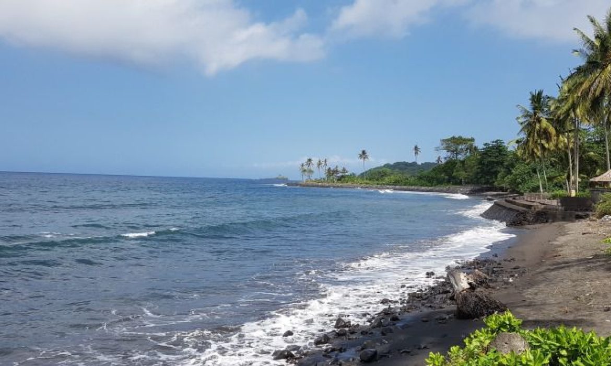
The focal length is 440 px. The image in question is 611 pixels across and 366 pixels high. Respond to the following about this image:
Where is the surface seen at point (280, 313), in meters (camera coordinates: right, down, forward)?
(-0.68, 3.57, 12.02)

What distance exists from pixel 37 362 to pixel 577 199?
118ft

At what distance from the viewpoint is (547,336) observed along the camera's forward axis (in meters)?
4.45

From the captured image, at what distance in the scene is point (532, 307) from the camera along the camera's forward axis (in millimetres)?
10117

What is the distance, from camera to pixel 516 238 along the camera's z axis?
2669 centimetres

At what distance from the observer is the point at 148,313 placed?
40.0ft

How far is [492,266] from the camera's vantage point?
57.7 feet

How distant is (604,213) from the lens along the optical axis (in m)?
27.8

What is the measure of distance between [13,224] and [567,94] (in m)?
45.3

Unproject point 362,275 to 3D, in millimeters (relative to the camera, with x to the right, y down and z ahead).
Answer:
(2242, 3614, 17281)

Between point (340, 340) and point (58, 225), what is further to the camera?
point (58, 225)

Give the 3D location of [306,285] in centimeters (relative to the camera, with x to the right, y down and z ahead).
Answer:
(5, 360, 1545)

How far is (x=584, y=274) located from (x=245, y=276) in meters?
11.3

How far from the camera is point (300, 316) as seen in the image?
464 inches

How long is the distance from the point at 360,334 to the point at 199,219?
31.4 m

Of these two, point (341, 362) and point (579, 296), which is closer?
point (341, 362)

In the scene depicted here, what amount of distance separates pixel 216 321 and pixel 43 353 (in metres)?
3.87

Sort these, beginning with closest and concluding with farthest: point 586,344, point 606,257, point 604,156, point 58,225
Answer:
1. point 586,344
2. point 606,257
3. point 58,225
4. point 604,156

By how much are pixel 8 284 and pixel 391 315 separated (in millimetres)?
13212

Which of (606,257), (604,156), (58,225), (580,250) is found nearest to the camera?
(606,257)

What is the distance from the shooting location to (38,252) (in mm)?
21625

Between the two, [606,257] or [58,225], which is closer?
[606,257]

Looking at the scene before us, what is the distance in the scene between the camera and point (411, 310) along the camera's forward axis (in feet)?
38.7
